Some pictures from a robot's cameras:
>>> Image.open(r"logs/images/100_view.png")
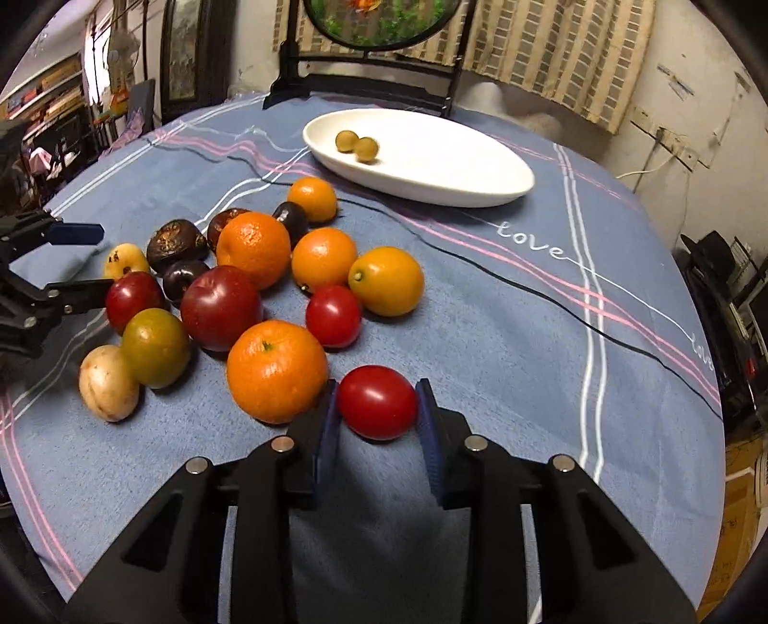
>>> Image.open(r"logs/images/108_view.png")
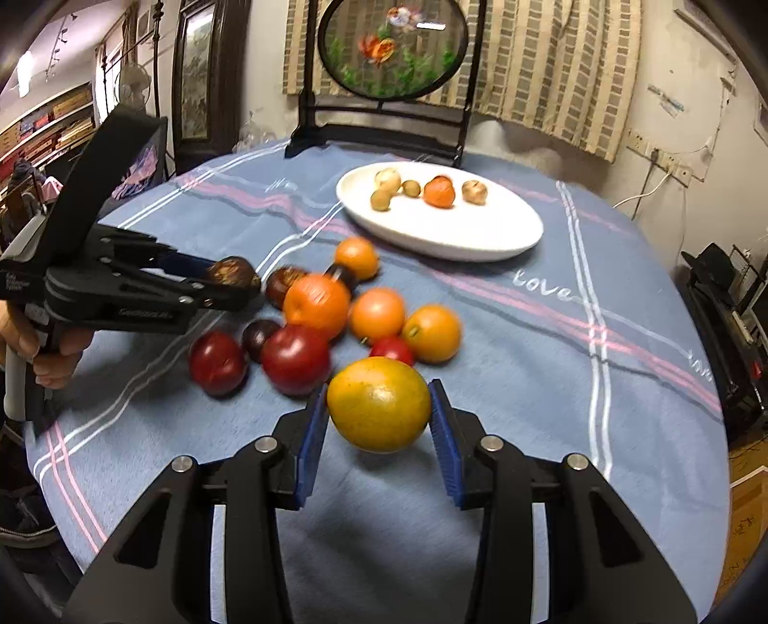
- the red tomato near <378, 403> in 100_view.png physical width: 3.0 cm.
